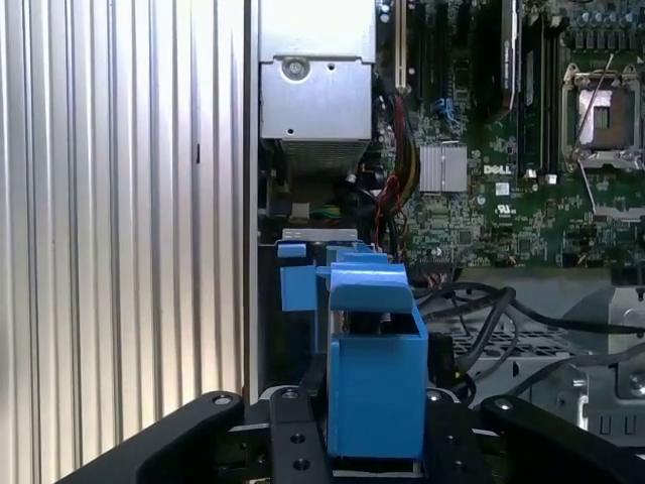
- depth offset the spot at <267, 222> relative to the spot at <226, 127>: -134 mm
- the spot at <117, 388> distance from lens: 382 mm
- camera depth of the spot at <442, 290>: 372 mm
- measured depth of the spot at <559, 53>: 370 mm
